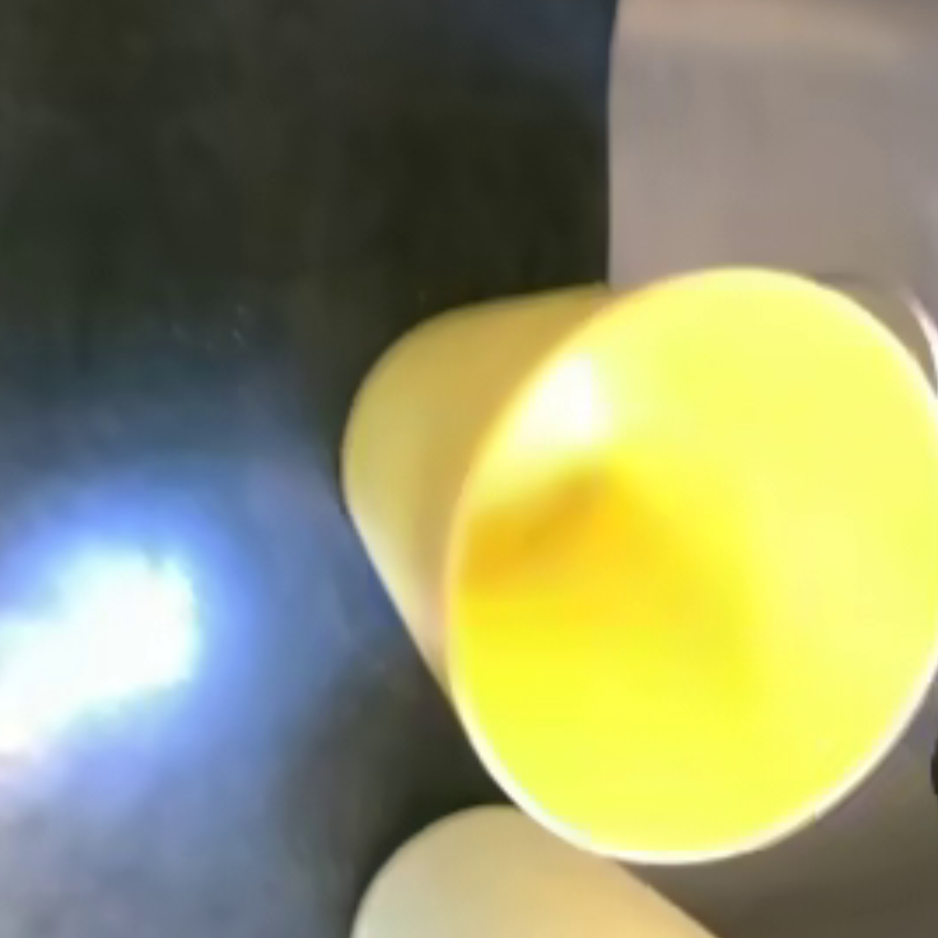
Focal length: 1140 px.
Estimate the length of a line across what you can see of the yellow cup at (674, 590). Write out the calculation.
True size ~ 7.8 cm
Endpoints: (615, 293), (726, 852)
Size in pixels = sqrt((726 - 615)**2 + (852 - 293)**2) = 570 px
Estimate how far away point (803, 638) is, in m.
0.171
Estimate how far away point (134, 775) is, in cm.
20.7
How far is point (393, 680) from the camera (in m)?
0.223
